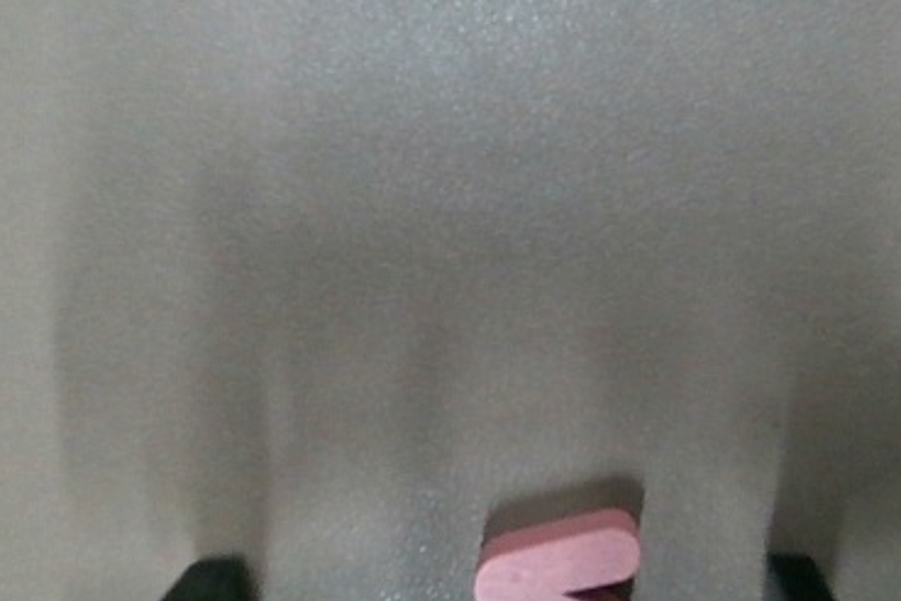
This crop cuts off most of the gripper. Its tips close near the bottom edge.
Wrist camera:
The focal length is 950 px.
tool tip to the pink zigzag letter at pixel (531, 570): 2.5 cm
